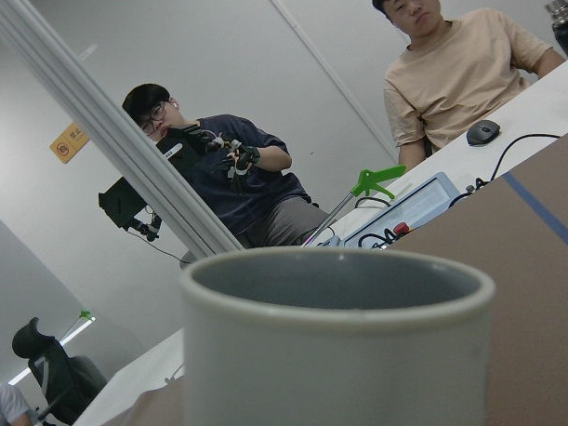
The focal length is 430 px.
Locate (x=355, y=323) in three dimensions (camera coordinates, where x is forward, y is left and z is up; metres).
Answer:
(0.082, -0.014, -0.021)

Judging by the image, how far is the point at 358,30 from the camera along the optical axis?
2.29 metres

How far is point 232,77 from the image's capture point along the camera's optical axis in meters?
2.46

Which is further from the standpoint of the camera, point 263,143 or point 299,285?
point 263,143

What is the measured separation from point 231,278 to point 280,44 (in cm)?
242.0

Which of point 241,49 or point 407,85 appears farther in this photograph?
point 241,49

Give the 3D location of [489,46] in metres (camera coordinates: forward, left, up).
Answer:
(1.440, -0.693, 0.564)

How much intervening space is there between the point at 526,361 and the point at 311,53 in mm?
2278

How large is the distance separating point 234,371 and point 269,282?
0.06 metres

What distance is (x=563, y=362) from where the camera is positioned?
0.28 metres

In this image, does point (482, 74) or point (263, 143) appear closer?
point (482, 74)

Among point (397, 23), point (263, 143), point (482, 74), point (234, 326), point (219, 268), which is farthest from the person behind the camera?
point (263, 143)

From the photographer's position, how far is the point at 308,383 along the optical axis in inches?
3.32

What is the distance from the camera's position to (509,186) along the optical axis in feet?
1.74

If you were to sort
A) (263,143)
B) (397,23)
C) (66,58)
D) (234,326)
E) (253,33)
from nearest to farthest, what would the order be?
(234,326) → (66,58) → (397,23) → (263,143) → (253,33)

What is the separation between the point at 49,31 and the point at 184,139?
0.68 metres

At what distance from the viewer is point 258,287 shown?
153 millimetres

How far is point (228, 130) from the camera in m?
1.71

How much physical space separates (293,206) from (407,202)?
0.70 metres

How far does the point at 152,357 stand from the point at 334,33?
1.83 metres

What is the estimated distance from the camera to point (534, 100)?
103.7 cm

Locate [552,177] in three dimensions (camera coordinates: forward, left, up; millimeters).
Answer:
(481, -302, 40)

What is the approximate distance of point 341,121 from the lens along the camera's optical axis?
2.45m
